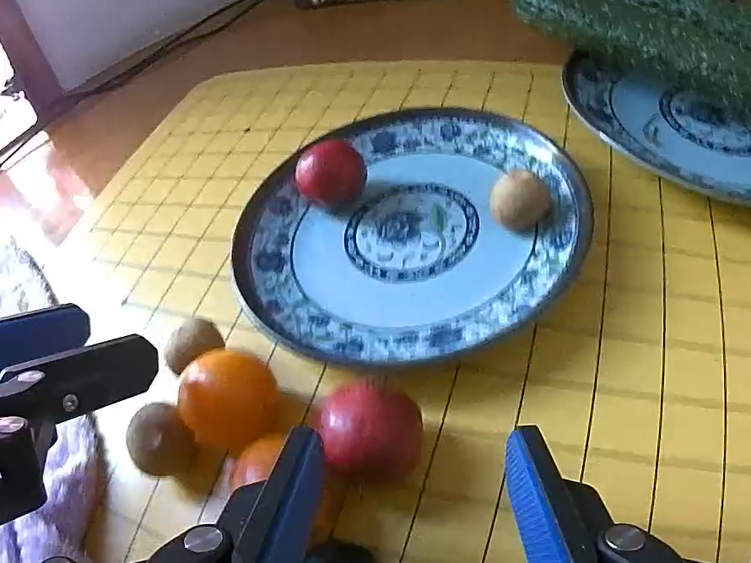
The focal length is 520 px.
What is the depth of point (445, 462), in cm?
15.8
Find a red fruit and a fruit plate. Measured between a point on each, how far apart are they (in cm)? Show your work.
Red fruit: pixel (330, 171), depth ≈ 21.1 cm
Fruit plate: pixel (414, 274), depth ≈ 20.0 cm
Difference across the image ≈ 5.7 cm
Depth difference = 21.1 - 20.0 = 1.1 cm
Distance = sqrt(difference across the image^2 + depth difference^2) = sqrt(5.7^2 + 1.1^2) = 5.8 cm
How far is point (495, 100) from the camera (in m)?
0.27
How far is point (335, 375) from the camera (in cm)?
18.3
